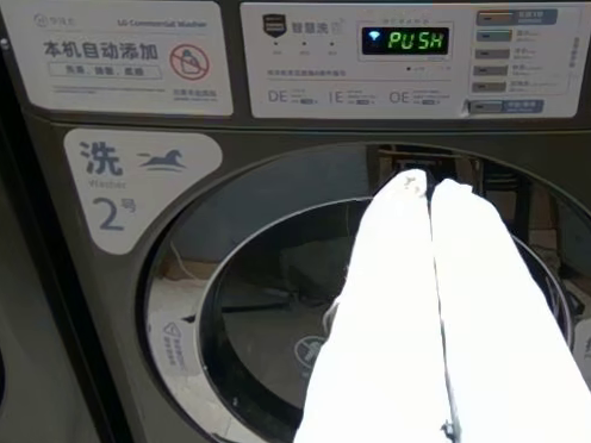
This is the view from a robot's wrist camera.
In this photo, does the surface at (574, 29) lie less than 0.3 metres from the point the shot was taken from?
No.
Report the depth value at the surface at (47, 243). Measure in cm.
~90.3 centimetres.
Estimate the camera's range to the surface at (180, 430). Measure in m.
~1.008 metres.
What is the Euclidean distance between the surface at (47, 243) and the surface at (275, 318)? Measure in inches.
~10.6 inches.
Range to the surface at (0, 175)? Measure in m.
~0.818 metres.
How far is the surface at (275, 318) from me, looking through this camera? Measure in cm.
~87.7 centimetres.
